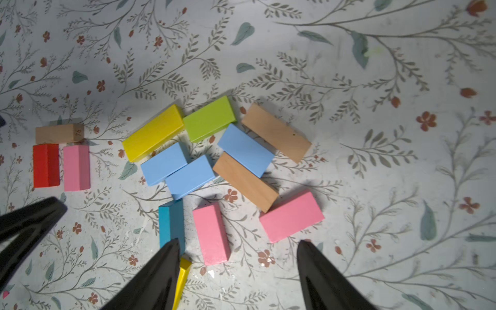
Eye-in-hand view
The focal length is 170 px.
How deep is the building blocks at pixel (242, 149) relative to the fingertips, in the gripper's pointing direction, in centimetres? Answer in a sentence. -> Ignoring sideways offset, the building blocks at pixel (242, 149) is ahead of the fingertips along the gripper's axis by 11.1 centimetres.
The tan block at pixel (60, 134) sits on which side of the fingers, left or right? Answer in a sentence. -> The tan block at pixel (60, 134) lies to the gripper's left.
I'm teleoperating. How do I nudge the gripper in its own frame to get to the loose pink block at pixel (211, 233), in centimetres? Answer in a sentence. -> The fingertips will meet the loose pink block at pixel (211, 233) after a gripper-frame move of 3.4 centimetres left, 7.9 centimetres down and 7.6 centimetres forward.
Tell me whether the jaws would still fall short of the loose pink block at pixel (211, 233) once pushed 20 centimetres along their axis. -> no
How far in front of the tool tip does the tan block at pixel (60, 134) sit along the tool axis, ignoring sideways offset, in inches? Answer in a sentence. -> Depth-wise, along the approach, the tan block at pixel (60, 134) lies in front of the fingers by 6.8 inches.
